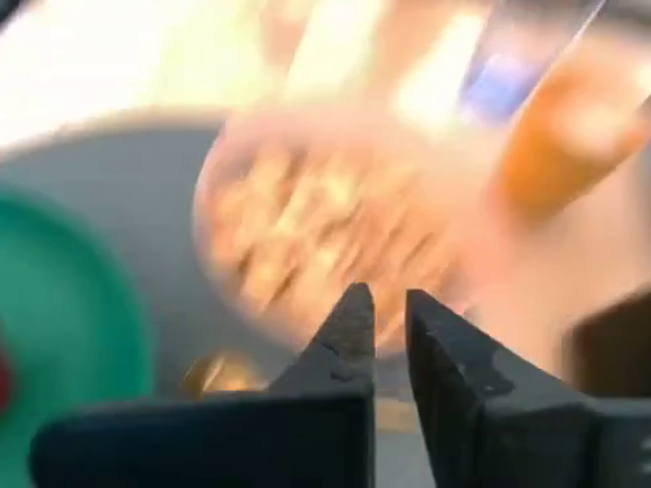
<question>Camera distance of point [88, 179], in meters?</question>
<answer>Approximately 0.297 m.</answer>
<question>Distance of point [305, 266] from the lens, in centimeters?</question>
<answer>Approximately 22.3 cm.</answer>
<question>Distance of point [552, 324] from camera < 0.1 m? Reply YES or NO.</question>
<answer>NO.</answer>
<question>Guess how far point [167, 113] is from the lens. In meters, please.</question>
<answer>Approximately 0.331 m.</answer>
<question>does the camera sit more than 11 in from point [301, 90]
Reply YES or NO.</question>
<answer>YES.</answer>
